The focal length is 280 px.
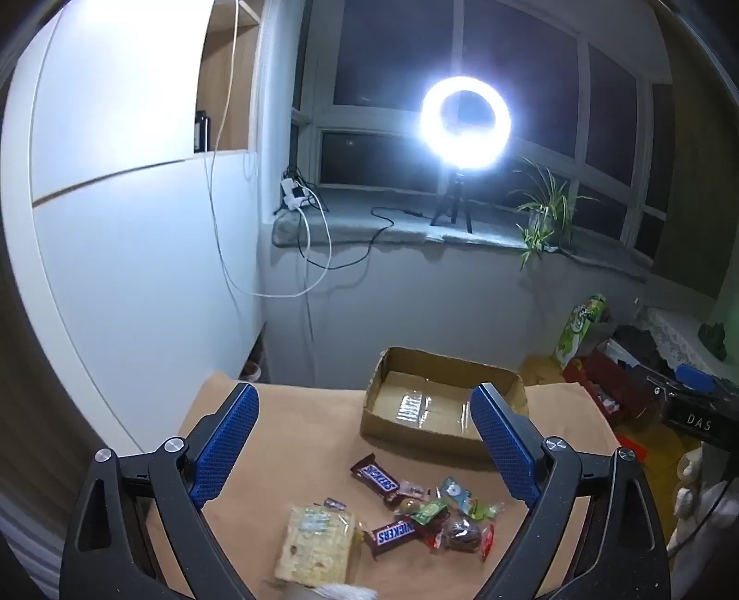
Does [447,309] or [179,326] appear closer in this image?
[179,326]

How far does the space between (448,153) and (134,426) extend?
907mm

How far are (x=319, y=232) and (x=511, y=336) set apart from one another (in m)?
0.749

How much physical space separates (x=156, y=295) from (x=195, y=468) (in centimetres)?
35.8

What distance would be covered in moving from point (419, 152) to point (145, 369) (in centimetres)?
149.2

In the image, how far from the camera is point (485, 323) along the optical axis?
896 mm

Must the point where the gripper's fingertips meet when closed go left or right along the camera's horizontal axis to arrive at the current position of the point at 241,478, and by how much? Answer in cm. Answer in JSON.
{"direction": "left", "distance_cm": 17.0}

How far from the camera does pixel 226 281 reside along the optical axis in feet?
1.850

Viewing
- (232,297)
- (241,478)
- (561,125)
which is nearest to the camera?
(241,478)

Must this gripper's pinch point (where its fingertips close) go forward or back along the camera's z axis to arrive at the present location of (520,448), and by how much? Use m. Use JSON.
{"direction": "back", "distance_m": 0.061}

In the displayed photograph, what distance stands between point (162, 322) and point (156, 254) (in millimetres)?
100

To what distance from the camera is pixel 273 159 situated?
2.416 ft

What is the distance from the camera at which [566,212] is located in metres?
0.674

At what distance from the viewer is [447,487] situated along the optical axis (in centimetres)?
32.9

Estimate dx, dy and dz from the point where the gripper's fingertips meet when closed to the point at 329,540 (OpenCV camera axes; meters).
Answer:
(-0.037, 0.216, 0.096)

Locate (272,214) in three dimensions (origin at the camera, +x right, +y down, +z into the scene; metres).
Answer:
(-0.276, -0.280, 0.794)

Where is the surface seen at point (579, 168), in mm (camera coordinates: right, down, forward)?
(1356, -872, 1242)

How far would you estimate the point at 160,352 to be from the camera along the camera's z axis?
0.331m

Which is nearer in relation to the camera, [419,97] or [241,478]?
[241,478]

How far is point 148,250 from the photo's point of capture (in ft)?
0.960

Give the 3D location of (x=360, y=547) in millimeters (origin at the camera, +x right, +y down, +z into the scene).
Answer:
(-5, 291, 252)

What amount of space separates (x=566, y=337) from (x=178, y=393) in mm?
1213

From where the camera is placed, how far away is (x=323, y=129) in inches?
48.54

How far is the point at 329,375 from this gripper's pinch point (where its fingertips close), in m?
0.903

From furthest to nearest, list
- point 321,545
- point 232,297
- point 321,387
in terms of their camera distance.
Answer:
point 321,387
point 232,297
point 321,545

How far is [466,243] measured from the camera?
0.760m
